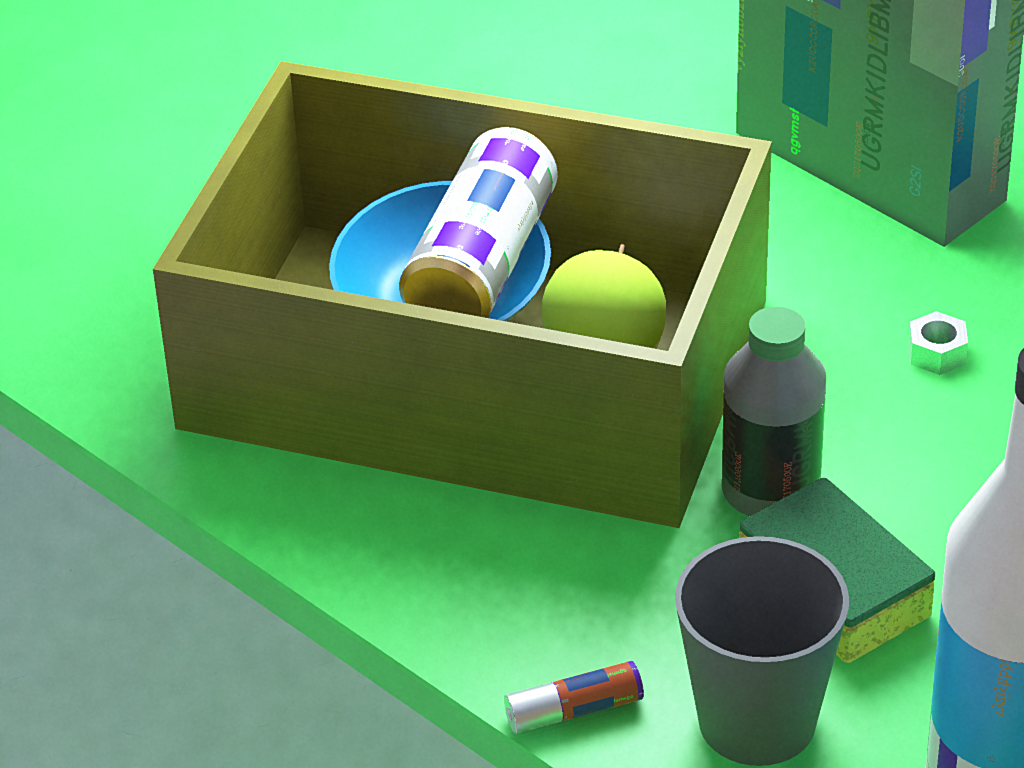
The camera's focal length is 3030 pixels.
The z-distance from the camera to the can @ column 481, row 224 is one hundred sixty-seven centimetres.
The spot at pixel column 998, row 431 sits one hundred seventy-two centimetres from the camera.
The straight-line distance between the battery @ column 573, row 697 and the can @ column 481, row 224 is twenty-eight centimetres.
